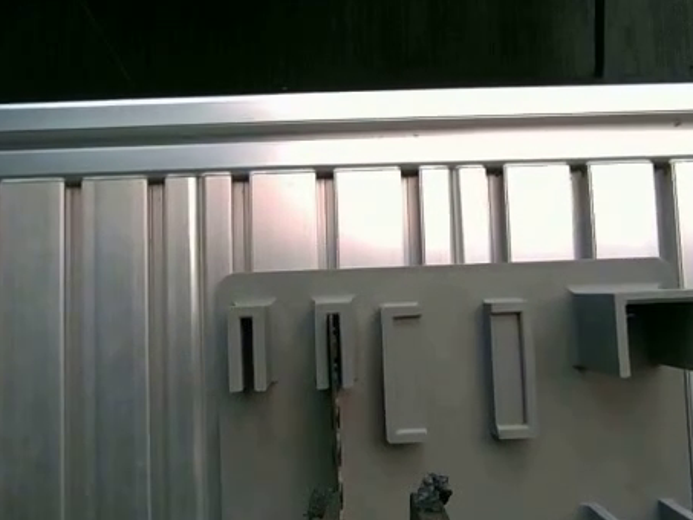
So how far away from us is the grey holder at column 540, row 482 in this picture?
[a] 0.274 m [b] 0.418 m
[a] 0.274 m

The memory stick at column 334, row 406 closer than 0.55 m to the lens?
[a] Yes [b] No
[a] Yes

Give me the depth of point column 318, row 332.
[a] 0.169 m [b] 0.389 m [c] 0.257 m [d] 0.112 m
[c] 0.257 m

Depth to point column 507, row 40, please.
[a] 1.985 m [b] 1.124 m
[b] 1.124 m

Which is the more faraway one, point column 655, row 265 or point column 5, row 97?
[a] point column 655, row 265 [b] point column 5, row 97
[b] point column 5, row 97

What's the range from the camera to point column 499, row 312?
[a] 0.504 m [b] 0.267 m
[b] 0.267 m

